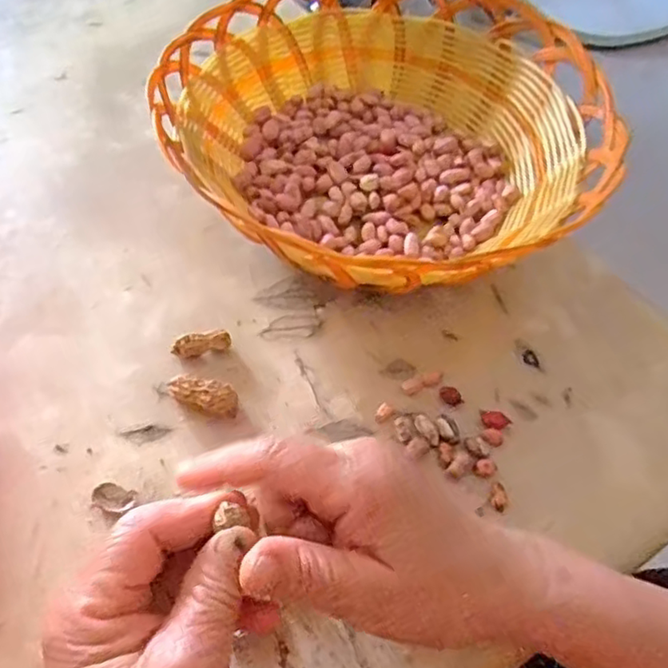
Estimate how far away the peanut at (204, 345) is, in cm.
36.0
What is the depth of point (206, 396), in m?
0.333
